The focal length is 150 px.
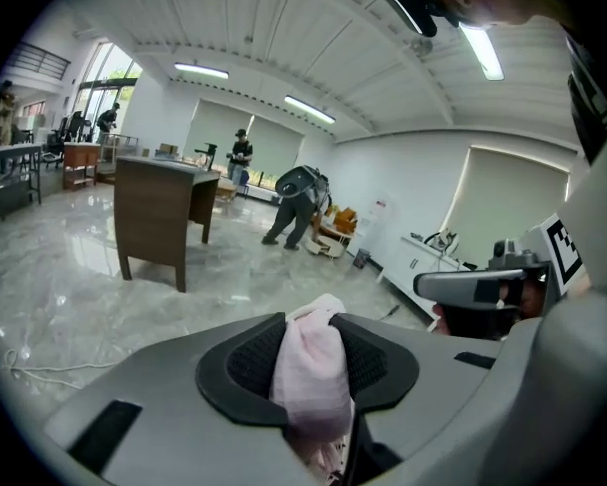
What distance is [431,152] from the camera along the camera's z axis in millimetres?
1929

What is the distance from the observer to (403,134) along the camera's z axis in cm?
242.2

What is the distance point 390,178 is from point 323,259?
221.7 cm

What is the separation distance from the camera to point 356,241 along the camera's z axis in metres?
2.923

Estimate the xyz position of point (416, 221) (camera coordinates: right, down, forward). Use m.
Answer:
(1.906, -0.360, 2.187)

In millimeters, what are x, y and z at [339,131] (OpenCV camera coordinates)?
(1122, -3540, 4074)

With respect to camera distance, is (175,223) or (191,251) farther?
(191,251)

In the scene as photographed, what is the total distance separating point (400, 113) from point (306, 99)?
7.100ft

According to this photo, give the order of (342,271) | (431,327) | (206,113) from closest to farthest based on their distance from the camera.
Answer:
1. (431,327)
2. (342,271)
3. (206,113)

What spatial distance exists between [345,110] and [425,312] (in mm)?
4098

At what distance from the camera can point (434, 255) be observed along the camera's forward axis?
1422mm

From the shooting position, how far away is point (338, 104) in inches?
99.59

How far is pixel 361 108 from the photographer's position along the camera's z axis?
2.484 meters

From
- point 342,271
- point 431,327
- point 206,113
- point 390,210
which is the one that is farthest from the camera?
point 206,113

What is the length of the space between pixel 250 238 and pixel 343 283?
1343 mm

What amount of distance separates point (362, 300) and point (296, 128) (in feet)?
16.986

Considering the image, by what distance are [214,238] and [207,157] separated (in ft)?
3.384

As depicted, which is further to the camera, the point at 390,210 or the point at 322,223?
the point at 390,210

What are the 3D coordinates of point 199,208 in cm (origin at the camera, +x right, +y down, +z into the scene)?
(-101.5, -33.3, 129.9)

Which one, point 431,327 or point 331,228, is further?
point 331,228

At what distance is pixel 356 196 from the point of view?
11.660ft

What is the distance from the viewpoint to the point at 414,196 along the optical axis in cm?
223.7

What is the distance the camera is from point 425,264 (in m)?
1.511
